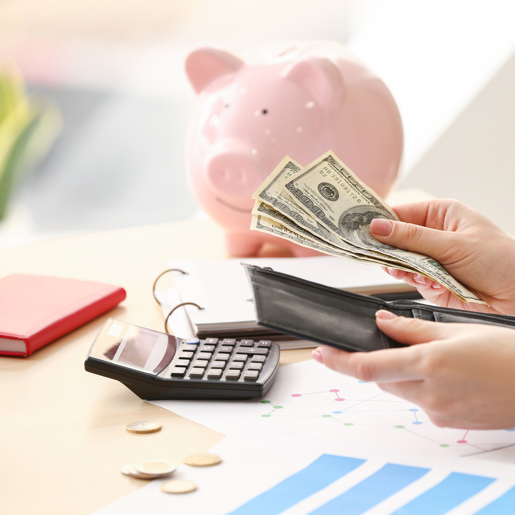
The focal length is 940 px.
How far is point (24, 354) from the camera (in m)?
0.563
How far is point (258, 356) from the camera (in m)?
0.532
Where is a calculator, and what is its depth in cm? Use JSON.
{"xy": [182, 363], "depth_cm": 51.8}
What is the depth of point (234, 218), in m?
0.742
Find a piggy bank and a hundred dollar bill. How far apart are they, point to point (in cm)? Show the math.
Piggy bank: at (282, 126), depth ~ 70.3 cm
Hundred dollar bill: at (357, 214), depth ~ 63.1 cm
Gap across the image ~ 9.1 cm
Depth gap = 70.3 - 63.1 = 7.2 cm
Distance = sqrt(gap across the image**2 + depth gap**2) = sqrt(9.1**2 + 7.2**2) = 11.6 cm
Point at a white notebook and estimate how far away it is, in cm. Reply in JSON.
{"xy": [237, 288], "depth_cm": 64.3}
